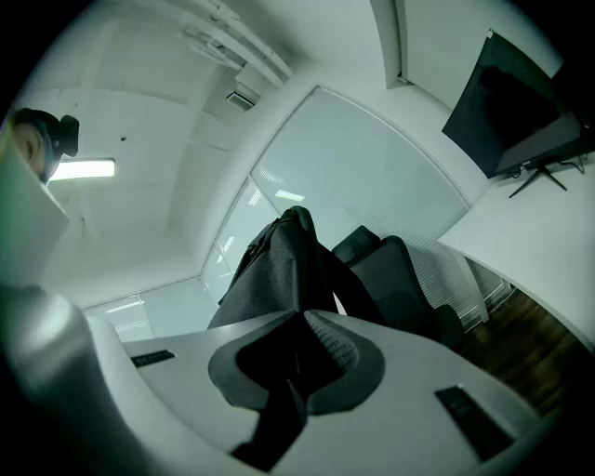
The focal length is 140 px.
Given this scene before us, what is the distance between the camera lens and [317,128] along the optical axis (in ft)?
3.368

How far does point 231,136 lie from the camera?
1.519 m

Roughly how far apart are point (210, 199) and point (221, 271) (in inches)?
43.76

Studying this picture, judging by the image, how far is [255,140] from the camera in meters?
1.369

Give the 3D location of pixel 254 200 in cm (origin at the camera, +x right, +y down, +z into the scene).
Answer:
(-48.9, -41.5, 146.0)

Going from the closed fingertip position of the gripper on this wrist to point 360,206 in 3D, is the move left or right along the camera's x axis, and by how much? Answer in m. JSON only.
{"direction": "right", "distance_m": 0.444}

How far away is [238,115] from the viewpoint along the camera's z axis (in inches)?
54.50

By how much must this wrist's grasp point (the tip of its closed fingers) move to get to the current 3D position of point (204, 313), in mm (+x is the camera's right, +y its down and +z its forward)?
(-1734, 1341, 2021)

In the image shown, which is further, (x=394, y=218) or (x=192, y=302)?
(x=192, y=302)

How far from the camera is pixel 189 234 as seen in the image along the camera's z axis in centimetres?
223.7

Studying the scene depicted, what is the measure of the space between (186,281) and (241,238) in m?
1.849

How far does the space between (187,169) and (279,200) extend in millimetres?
1550

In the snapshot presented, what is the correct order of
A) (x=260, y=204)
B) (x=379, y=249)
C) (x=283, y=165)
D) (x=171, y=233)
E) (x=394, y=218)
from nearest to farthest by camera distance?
(x=379, y=249)
(x=394, y=218)
(x=283, y=165)
(x=260, y=204)
(x=171, y=233)

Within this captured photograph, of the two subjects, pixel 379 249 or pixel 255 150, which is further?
pixel 255 150

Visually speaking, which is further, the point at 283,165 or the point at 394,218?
the point at 283,165

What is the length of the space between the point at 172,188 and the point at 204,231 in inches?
34.05

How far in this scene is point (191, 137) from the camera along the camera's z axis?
4.164ft

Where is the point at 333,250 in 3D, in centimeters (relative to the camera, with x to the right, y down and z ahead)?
(23.2, 8.3, 93.8)

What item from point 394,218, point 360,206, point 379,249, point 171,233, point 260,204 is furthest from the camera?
point 171,233

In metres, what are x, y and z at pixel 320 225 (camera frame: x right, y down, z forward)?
(0.169, -0.104, 1.118)

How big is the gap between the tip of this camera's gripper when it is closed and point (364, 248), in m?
0.798

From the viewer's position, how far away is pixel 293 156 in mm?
1171

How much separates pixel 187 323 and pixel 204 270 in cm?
105.1

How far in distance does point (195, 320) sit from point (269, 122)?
3.223m

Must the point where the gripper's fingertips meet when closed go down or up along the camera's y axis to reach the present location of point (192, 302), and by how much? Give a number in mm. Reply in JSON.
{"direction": "down", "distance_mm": 1151}

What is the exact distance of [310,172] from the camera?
3.633 feet

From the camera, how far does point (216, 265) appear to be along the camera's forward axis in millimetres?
2048
